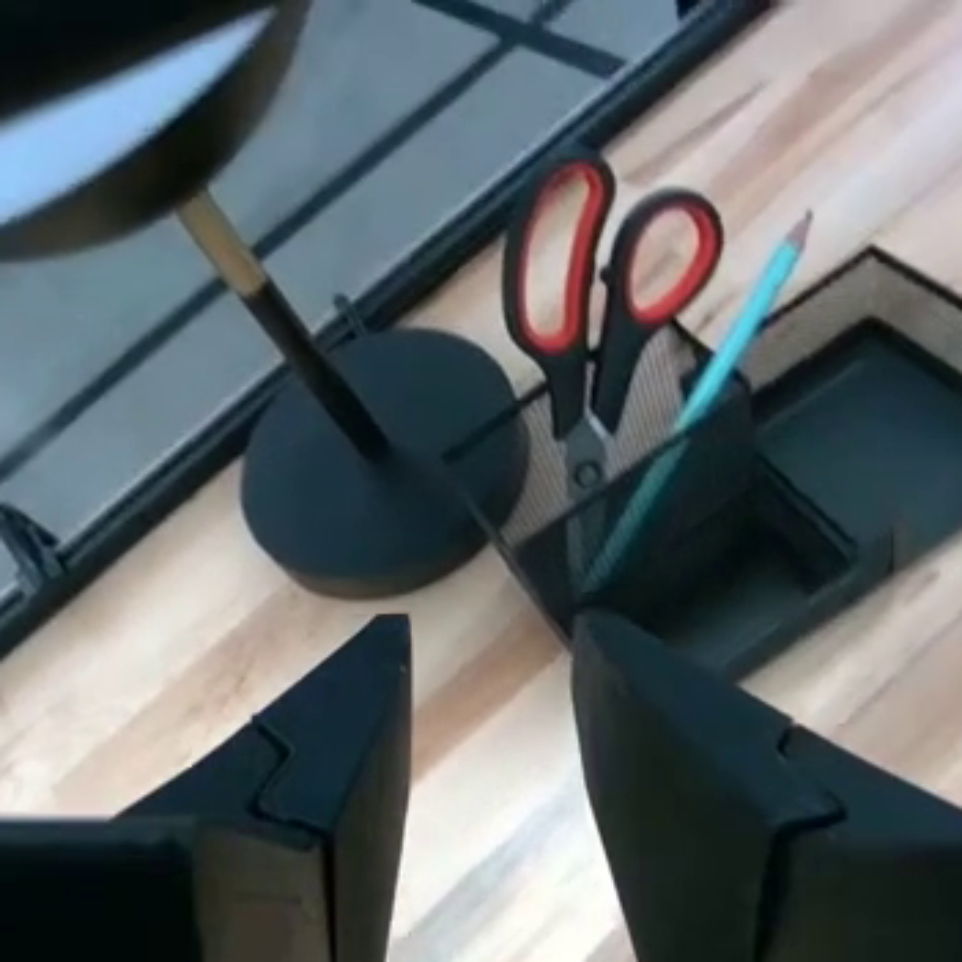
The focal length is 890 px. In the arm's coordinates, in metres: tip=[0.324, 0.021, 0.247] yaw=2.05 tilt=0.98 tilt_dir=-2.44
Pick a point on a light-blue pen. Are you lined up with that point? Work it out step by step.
Light-blue pen: pixel (700, 398)
Going straight down, the gripper lands at: (684, 947)
Gap right in the image ≈ 0.041 m
Gap up in the image ≈ 0.164 m
Image right, in the arm's axes = (cos(yaw), sin(yaw)) = (cos(2.05), sin(2.05)) = (-0.461, 0.887)
Image up, in the arm's axes = (-sin(yaw), cos(yaw)) = (-0.887, -0.461)
Move = gap right × image right + gap up × image up = 0.041 × (-0.461, 0.887) + 0.164 × (-0.887, -0.461) = (-0.164, -0.039) m
Goal = tip + move = (0.324, 0.021) + (-0.164, -0.039) = (0.160, -0.018) m
Distance to move = √((-0.164)² + (-0.039)²) = 0.169 m
Lined up (within 0.02 m)? 0.169 ≥ 0.02, so no
